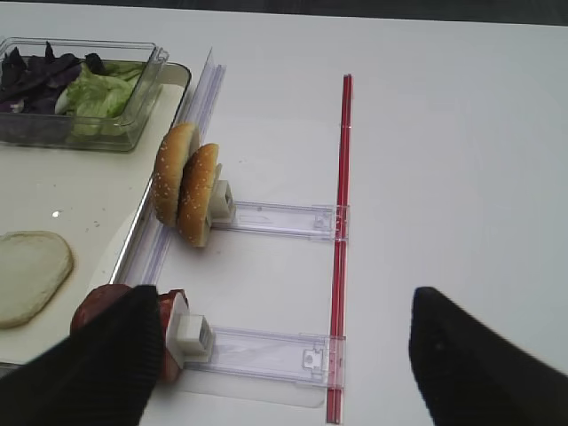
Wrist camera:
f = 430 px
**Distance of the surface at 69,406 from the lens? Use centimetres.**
7.2 cm from the camera.

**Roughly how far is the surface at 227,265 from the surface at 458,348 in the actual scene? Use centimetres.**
Around 31.2 cm.

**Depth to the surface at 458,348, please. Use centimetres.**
Somewhere near 8.9 cm.

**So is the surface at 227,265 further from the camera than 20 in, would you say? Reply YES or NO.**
NO

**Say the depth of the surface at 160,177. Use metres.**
About 0.351 m from the camera.

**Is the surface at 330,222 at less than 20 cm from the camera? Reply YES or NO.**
NO

